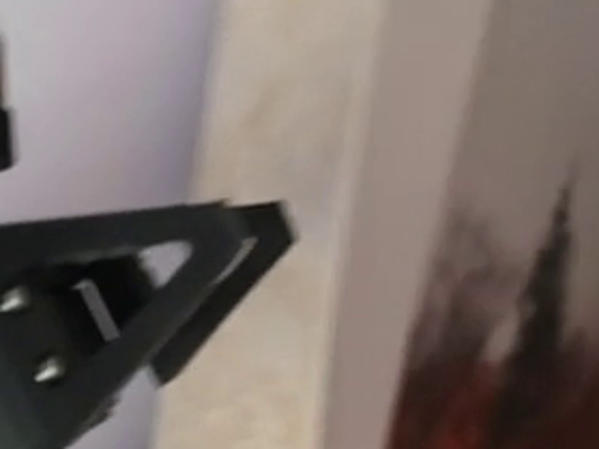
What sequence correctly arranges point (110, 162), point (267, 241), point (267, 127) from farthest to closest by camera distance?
point (110, 162) → point (267, 127) → point (267, 241)

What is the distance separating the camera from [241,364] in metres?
0.556

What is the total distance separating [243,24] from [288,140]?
0.112 m

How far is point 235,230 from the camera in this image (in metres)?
0.296

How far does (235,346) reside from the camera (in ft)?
1.869

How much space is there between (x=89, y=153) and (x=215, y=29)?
0.110m

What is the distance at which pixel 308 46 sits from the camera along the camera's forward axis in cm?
51.9

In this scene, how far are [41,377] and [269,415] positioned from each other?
23.9cm

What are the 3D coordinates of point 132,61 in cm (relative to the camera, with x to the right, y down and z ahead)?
(-10.3, -10.1, 67.1)

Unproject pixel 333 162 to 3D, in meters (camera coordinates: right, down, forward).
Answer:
(0.015, -0.027, 0.478)

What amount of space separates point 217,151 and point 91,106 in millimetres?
96

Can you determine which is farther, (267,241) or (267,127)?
(267,127)

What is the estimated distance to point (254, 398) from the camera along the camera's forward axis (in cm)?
53.7

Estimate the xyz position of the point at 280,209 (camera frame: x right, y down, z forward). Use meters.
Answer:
(-0.007, -0.005, 0.390)

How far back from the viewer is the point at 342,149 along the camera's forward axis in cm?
47.2

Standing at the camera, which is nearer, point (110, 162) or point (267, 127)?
point (267, 127)

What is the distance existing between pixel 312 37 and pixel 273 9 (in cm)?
6.0

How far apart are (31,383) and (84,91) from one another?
40.4 centimetres

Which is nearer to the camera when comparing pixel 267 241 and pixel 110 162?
pixel 267 241

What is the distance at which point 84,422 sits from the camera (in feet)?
0.941

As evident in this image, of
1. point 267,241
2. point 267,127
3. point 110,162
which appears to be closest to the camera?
point 267,241

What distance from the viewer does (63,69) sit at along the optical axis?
0.657 m

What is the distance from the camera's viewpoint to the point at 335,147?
1.566ft
